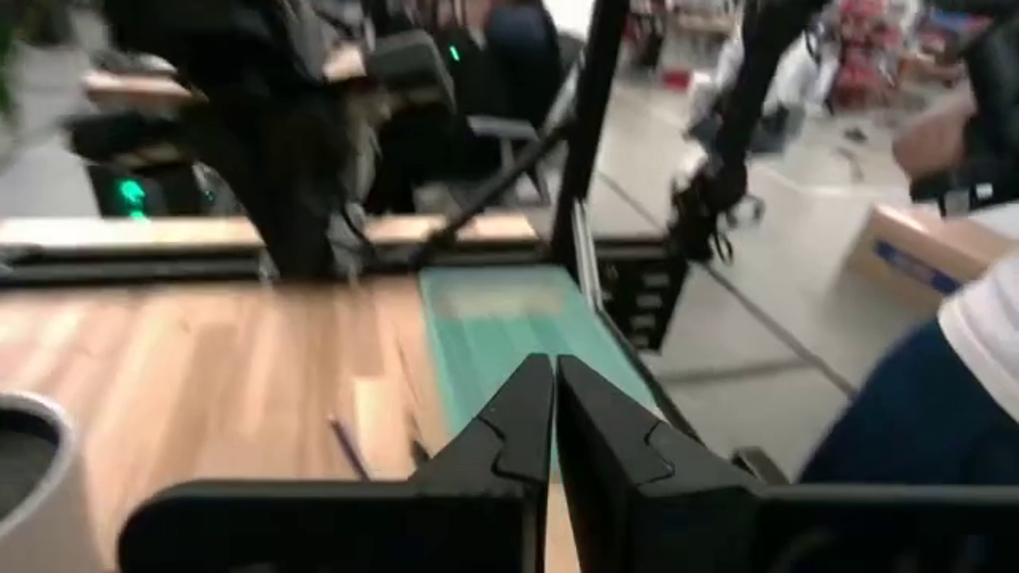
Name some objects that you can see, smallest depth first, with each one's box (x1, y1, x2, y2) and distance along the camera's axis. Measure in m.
- white cup: [0, 393, 103, 573], 0.260 m
- black pen: [328, 417, 371, 481], 0.461 m
- green cutting mat: [420, 266, 654, 435], 0.655 m
- cardboard box: [847, 205, 1019, 312], 2.652 m

